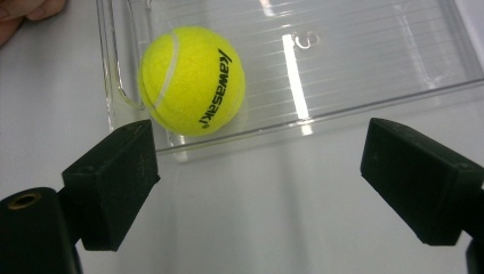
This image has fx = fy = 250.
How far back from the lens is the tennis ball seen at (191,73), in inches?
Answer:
Roughly 5in.
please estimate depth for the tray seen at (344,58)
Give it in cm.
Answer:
Estimated at 20cm.
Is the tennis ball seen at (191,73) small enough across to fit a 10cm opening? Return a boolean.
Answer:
True
